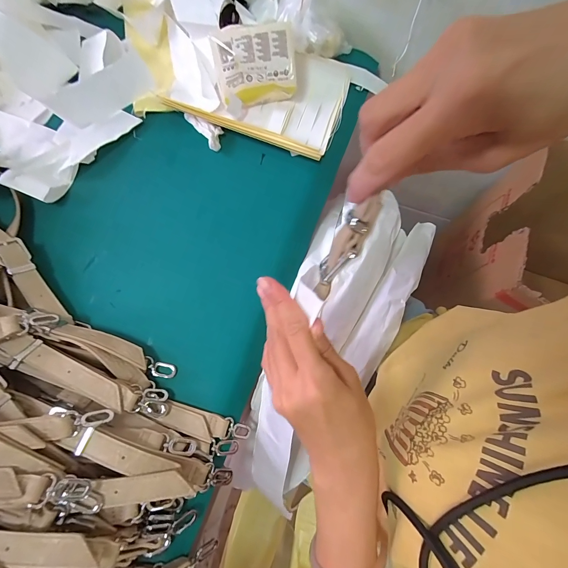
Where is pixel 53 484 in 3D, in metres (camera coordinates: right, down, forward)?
(-0.204, 0.177, 0.265)

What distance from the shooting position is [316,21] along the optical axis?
48.7cm

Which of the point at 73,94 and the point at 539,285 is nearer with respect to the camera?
the point at 73,94

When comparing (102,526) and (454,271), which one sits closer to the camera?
(102,526)

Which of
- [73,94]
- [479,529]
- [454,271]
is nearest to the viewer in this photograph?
[479,529]

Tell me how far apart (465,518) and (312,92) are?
575 mm

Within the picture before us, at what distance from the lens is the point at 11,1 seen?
46.2 cm

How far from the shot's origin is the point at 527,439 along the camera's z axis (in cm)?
17.1

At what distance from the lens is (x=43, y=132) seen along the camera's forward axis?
1.598ft

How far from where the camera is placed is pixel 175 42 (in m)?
0.526

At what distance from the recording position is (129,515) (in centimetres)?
29.7

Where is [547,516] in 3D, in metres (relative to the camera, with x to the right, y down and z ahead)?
(0.132, 0.117, 0.150)

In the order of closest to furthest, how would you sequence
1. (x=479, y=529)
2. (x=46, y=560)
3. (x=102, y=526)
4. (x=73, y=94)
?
(x=479, y=529) < (x=46, y=560) < (x=102, y=526) < (x=73, y=94)

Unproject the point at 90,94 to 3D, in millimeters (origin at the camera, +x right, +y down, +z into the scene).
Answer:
(-306, -298, 472)

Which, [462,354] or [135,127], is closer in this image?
[462,354]

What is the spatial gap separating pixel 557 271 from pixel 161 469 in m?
1.133

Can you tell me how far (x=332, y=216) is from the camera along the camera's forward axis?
0.502 meters

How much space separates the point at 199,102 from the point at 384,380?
0.505 meters

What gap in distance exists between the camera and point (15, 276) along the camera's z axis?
380 millimetres

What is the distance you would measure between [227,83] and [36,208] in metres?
0.340

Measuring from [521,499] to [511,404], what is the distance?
56mm

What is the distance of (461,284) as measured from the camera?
2.083 feet

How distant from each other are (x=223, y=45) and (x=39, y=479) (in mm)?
569
